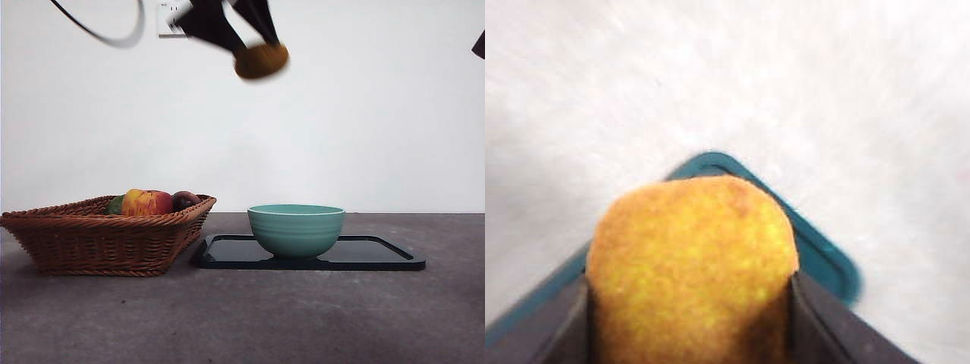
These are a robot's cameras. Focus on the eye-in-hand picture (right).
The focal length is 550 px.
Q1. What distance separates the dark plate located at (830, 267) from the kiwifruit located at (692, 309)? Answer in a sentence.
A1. The distance of the dark plate located at (830, 267) from the kiwifruit located at (692, 309) is about 0.321 metres.

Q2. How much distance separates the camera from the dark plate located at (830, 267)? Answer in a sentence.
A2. The distance from the camera to the dark plate located at (830, 267) comes out to 0.415 metres.

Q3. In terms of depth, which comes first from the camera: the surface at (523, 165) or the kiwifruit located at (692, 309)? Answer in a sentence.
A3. Of the kiwifruit located at (692, 309) and the surface at (523, 165), the one nearer the lens is the kiwifruit located at (692, 309).

